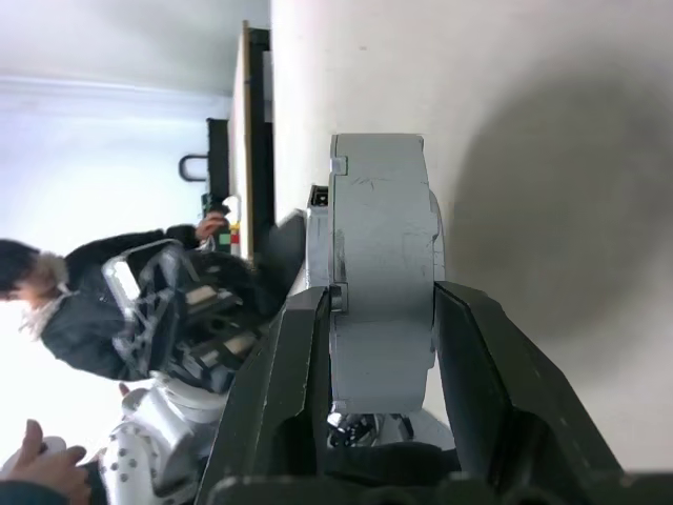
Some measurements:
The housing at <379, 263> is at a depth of 95 mm.
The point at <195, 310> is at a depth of 199 mm.
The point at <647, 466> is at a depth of 103 mm.
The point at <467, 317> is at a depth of 77 mm.
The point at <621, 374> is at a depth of 109 mm.
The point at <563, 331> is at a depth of 126 mm.
